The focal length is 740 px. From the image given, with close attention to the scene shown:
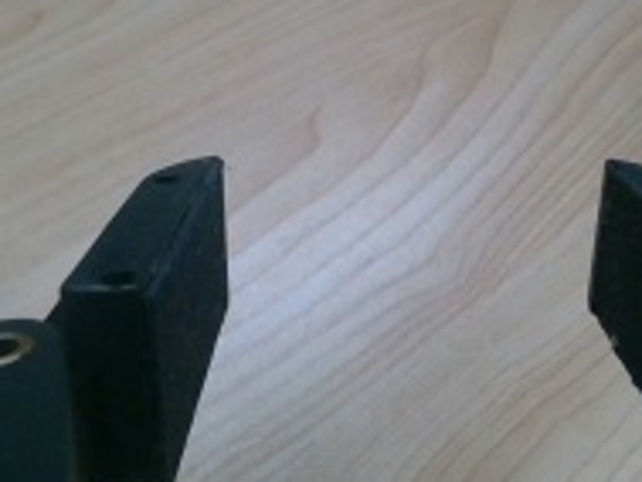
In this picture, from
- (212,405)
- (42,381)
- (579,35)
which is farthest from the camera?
(579,35)

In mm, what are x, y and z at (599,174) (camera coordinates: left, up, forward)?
(-93, 22, 243)

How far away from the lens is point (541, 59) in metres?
0.272

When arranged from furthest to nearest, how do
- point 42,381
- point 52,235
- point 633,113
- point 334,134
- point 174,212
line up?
point 633,113 → point 334,134 → point 52,235 → point 174,212 → point 42,381

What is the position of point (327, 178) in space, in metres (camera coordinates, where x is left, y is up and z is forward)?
(-0.002, 0.020, 0.231)

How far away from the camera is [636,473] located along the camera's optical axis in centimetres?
19.2

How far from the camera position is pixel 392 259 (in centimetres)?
21.7

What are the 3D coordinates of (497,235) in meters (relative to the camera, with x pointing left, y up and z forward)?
(-0.054, 0.002, 0.226)

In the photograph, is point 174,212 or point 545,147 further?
point 545,147

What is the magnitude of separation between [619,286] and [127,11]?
8.63 inches

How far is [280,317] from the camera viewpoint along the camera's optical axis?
20.4 cm

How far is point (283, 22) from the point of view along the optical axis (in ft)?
0.881

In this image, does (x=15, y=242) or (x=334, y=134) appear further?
(x=334, y=134)

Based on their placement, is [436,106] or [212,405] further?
[436,106]

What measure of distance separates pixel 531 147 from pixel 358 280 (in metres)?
0.082

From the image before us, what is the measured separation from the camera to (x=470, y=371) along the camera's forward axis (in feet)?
0.659

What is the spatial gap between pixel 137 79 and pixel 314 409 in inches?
4.97

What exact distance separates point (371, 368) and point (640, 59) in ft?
0.565

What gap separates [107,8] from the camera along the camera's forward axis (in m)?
0.263

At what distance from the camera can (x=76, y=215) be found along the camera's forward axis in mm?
215

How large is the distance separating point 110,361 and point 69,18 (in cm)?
21.6

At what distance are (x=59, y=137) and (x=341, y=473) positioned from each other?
132mm

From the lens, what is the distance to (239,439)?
0.186 meters
